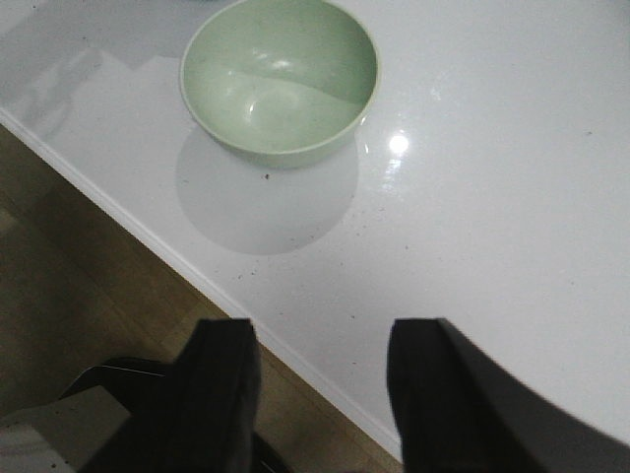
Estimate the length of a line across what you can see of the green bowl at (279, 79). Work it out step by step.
Physical span ≈ 12.8 cm
Edges: (180, 83), (376, 83)
Apparent span = 376 − 180 = 196 px
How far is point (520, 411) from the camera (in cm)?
7.5
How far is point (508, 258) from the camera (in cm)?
33.3
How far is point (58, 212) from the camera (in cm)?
121.6
